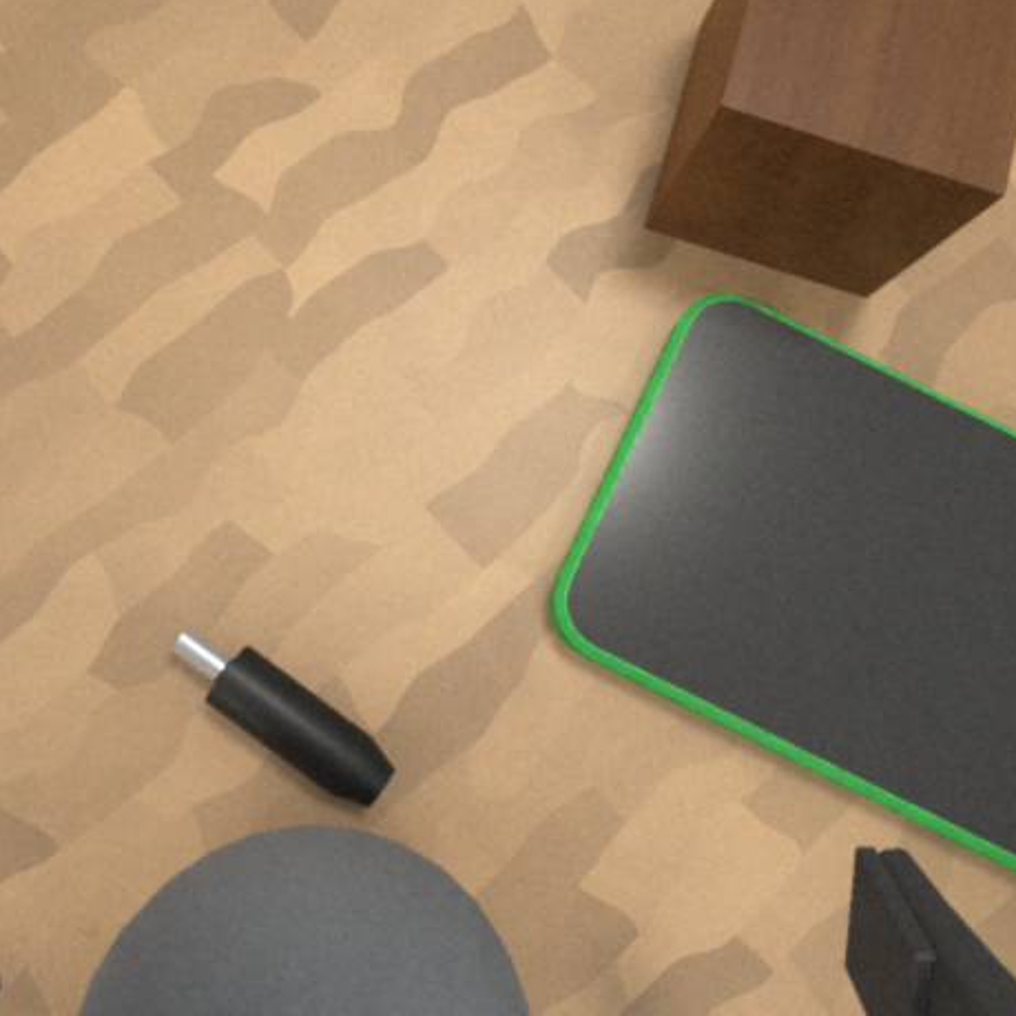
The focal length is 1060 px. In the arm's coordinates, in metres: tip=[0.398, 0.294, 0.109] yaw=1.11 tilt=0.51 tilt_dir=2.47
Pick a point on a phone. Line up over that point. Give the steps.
Phone: pixel (890, 600)
Going straight down, the gripper lands at: (408, 883)
Gap right in the picture ~ 0.093 m
Gap up in the picture ~ 0.040 m
Picture right, in the arm's axes = (cos(yaw), sin(yaw)) = (cos(1.11), sin(1.11)) = (0.445, 0.896)
Picture up, in the arm's axes = (-sin(yaw), cos(yaw)) = (-0.896, 0.445)
Move = gap right * picture right + gap up * picture up = 0.093 * (0.445, 0.896) + 0.040 * (-0.896, 0.445) = (0.006, 0.101) m
New position = tip + move = (0.398, 0.294) + (0.006, 0.101) = (0.404, 0.395) m
Length of the move = sqrt(0.006**2 + 0.101**2) = 0.101 m
Lined up to begin with (within 0.02 m)? 0.101 >= 0.02, so no
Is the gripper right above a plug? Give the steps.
Plug: pixel (288, 720)
Going straight down, the gripper lands at: (408, 883)
Gap right in the picture ~ -0.019 m
Gap up in the picture ~ 0.021 m
Picture right, in the arm's axes = (cos(yaw), sin(yaw)) = (cos(1.11), sin(1.11)) = (0.445, 0.896)
Picture up, in the arm's axes = (-sin(yaw), cos(yaw)) = (-0.896, 0.445)
Move = gap right * picture right + gap up * picture up = -0.019 * (0.445, 0.896) + 0.021 * (-0.896, 0.445) = (-0.027, -0.008) m
New position = tip + move = (0.398, 0.294) + (-0.027, -0.008) = (0.371, 0.286) m
Length of the move = sqrt((-0.027)**2 + (-0.008)**2) = 0.028 m
Lined up (within 0.02 m)? 0.028 >= 0.02, so no
